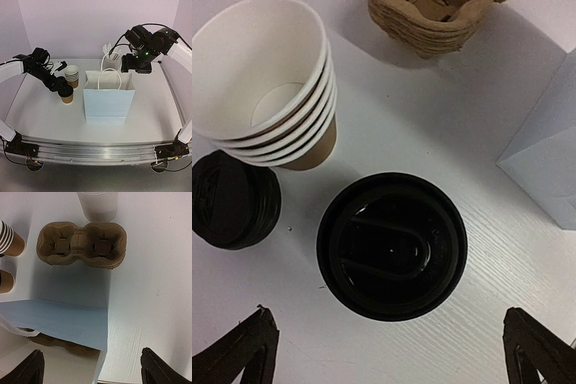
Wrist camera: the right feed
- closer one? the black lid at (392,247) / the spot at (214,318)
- The black lid at (392,247).
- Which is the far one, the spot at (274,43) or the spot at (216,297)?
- The spot at (216,297).
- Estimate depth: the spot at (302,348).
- About 23.2 cm.
